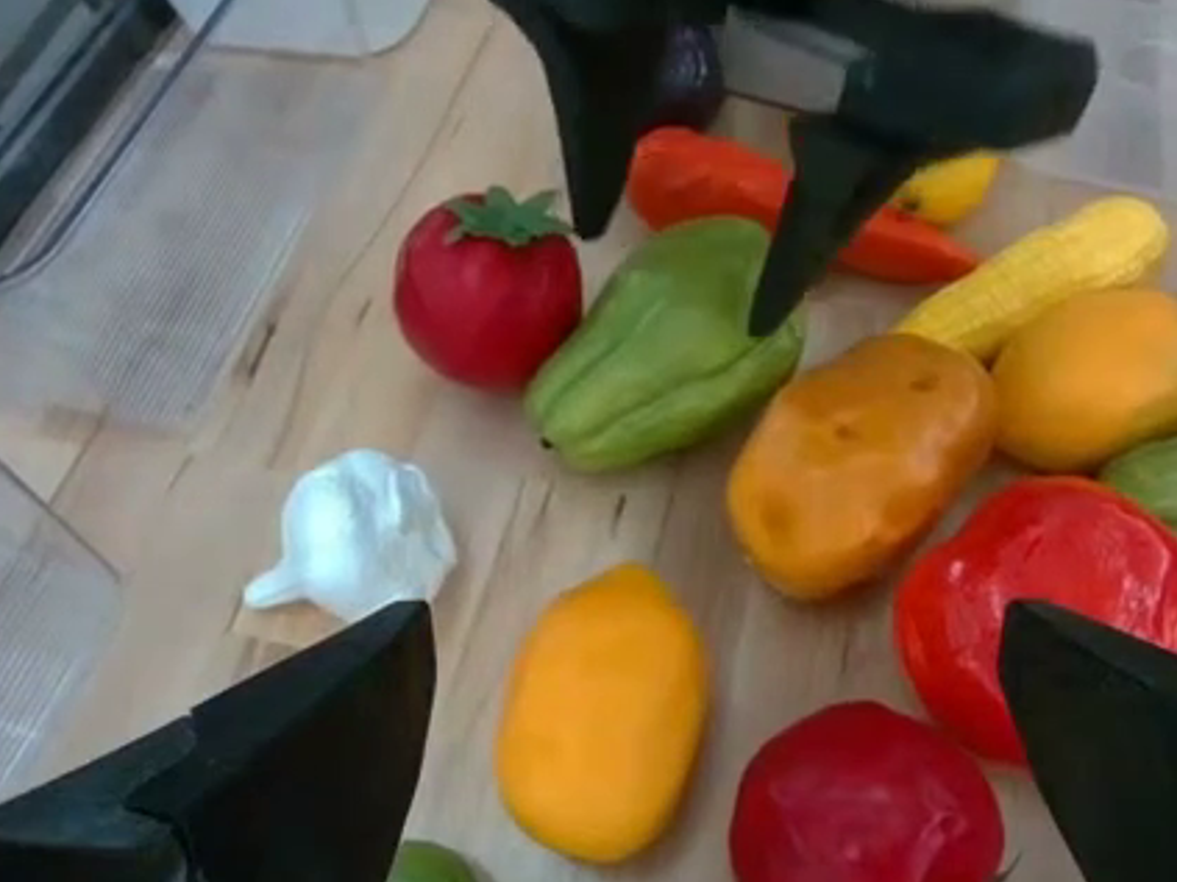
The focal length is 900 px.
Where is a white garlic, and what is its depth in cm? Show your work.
Location: (368, 555)
Opposite edges: (283, 524), (454, 550)
Span in the image = sqrt((454 - 283)^2 + (550 - 524)^2) = 173 px
Physical span: about 5.3 cm
Depth = focal length * physical span / span in the image = 900 * 5.3 / 173 = 27.6 cm
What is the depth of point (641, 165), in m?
0.350
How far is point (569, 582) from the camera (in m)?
0.306
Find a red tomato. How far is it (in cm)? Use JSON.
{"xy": [863, 816], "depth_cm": 20.6}
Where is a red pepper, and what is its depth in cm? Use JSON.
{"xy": [702, 176], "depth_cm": 34.4}
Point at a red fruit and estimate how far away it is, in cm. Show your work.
Location: (488, 290)
Opposite edges: (457, 198), (521, 388)
Span in the image = sqrt((521 - 457)^2 + (388 - 198)^2) = 200 px
Physical span: about 6.7 cm
Depth = focal length * physical span / span in the image = 900 * 6.7 / 200 = 30.1 cm
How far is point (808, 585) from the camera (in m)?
0.268
